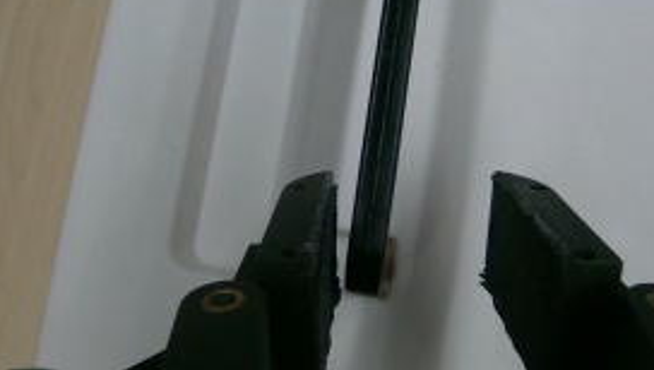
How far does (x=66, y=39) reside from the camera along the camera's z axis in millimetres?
327

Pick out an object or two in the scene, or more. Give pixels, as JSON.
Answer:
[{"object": "raised handle", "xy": [388, 109]}]

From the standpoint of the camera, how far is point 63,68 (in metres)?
0.324

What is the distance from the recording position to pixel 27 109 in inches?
12.77

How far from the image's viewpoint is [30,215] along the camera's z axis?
0.314 metres

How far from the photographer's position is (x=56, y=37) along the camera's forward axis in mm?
328

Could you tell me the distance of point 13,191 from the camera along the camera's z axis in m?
0.318

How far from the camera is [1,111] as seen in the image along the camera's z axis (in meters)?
0.327
